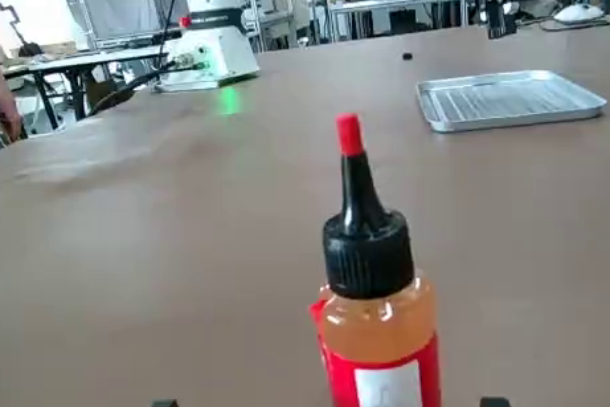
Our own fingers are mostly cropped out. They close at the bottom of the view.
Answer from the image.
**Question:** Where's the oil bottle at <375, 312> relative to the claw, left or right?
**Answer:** right

